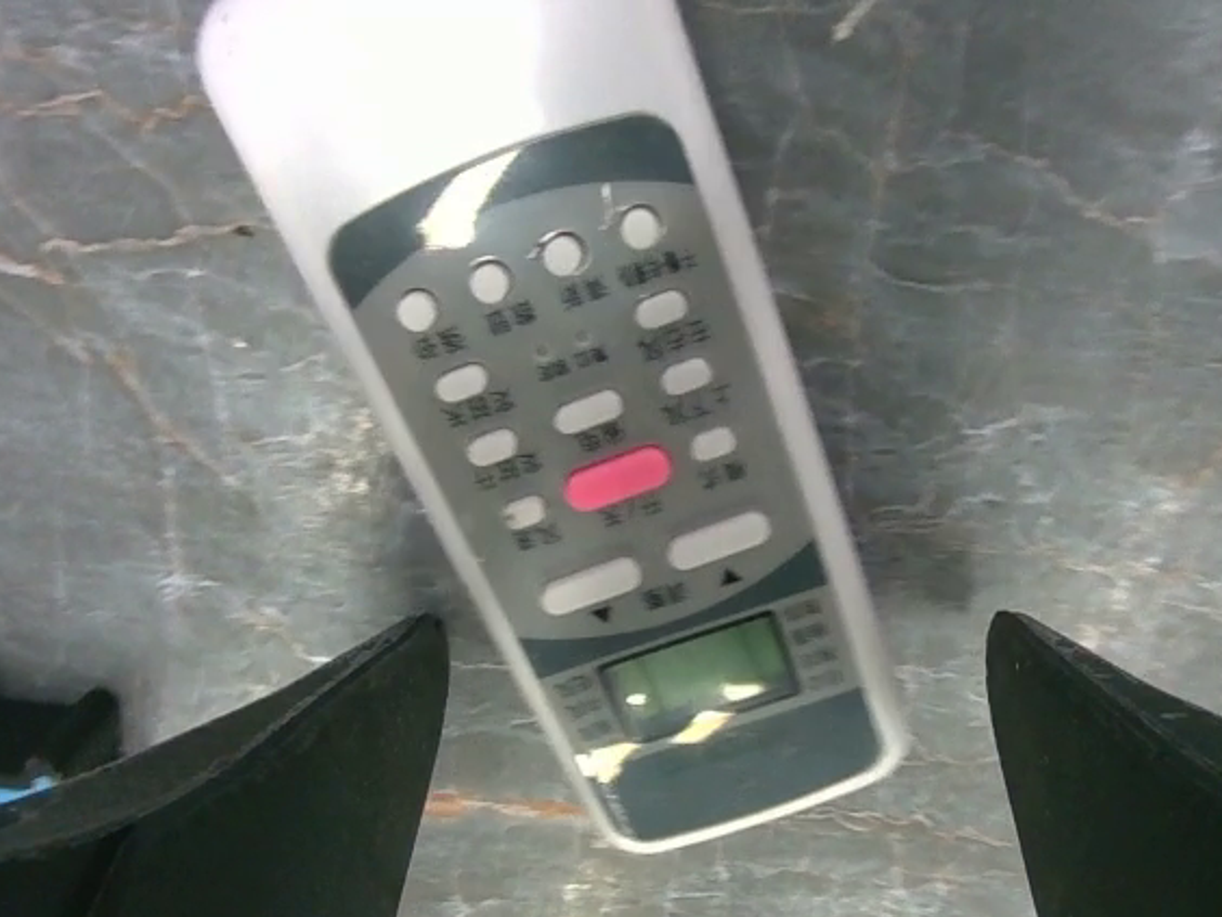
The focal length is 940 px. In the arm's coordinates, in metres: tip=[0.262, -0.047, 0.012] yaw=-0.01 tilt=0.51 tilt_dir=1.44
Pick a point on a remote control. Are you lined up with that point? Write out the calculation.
Remote control: at (477, 141)
Going straight down, the gripper lands at: (713, 640)
Error right in the picture ≈ -0.026 m
Error up in the picture ≈ 0.074 m
Picture right, in the arm's axes = (cos(yaw), sin(yaw)) = (cos(-0.01), sin(-0.01)) = (1.000, -0.010)
Picture up, in the arm's axes = (-sin(yaw), cos(yaw)) = (0.010, 1.000)
Move = error right × picture right + error up × picture up = -0.026 × (1.000, -0.010) + 0.074 × (0.010, 1.000) = (-0.025, 0.074) m
New position = tip + move = (0.262, -0.047) + (-0.025, 0.074) = (0.237, 0.027) m
Length of the move = √((-0.025)² + 0.074²) = 0.078 m
Lined up (within 0.02 m)? 0.078 ≥ 0.02, so no
